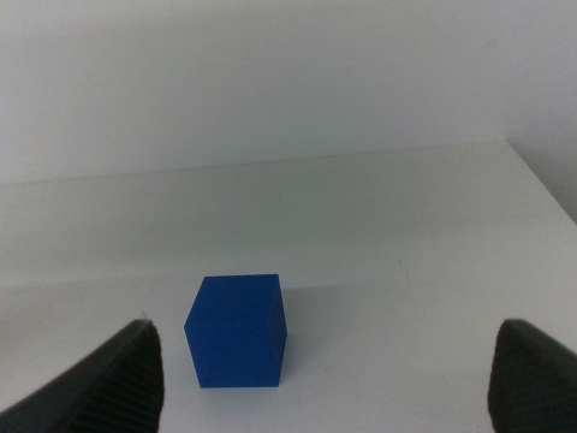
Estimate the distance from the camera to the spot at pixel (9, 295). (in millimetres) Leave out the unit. 454
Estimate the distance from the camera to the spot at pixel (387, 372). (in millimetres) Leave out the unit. 333
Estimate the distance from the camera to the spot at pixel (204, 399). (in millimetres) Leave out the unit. 330
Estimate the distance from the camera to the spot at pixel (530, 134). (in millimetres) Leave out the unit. 622
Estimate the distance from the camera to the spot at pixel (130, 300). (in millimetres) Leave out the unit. 430
